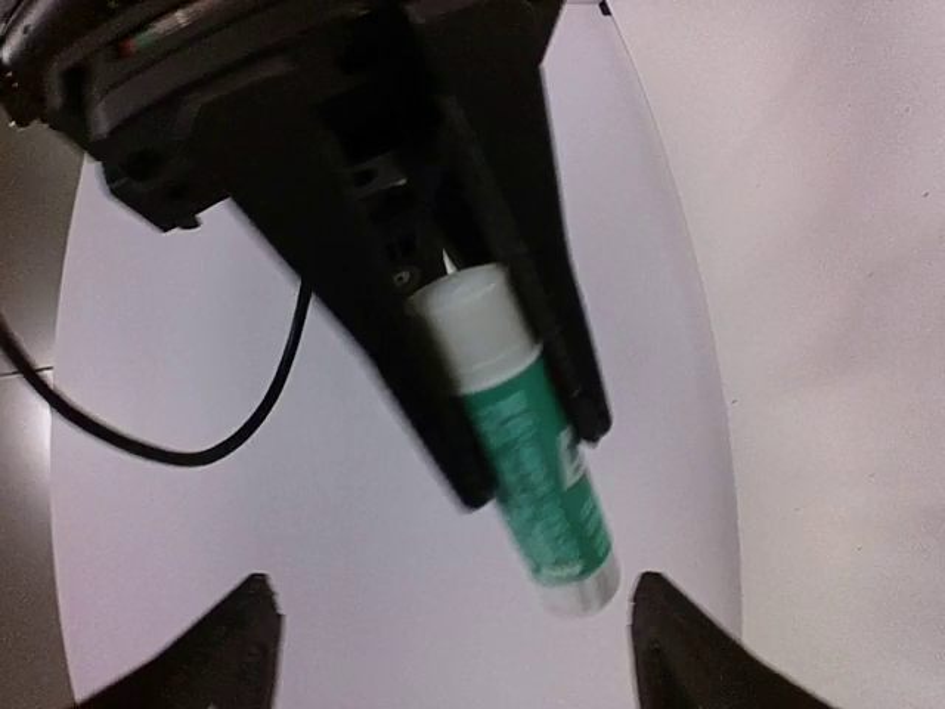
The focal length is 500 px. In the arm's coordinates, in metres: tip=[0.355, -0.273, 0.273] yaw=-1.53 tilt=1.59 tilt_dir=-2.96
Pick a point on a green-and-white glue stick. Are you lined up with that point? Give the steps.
Green-and-white glue stick: pixel (550, 525)
Going straight down, the gripper lands at: (570, 596)
Offset right in the picture: about -0.020 m
Offset up in the picture: about -0.004 m
Picture right, in the arm's axes = (cos(yaw), sin(yaw)) = (cos(-1.53), sin(-1.53)) = (0.041, -0.999)
Picture up, in the arm's axes = (-sin(yaw), cos(yaw)) = (0.999, 0.041)
Move = offset right * picture right + offset up * picture up = -0.020 * (0.041, -0.999) + (-0.004) * (0.999, 0.041) = (-0.005, 0.020) m
New position = tip + move = (0.355, -0.273) + (-0.005, 0.020) = (0.350, -0.253) m
Distance to move = sqrt((-0.005)^2 + 0.020^2) = 0.021 m
Lined up (within 0.02 m)? 0.021 >= 0.02, so no
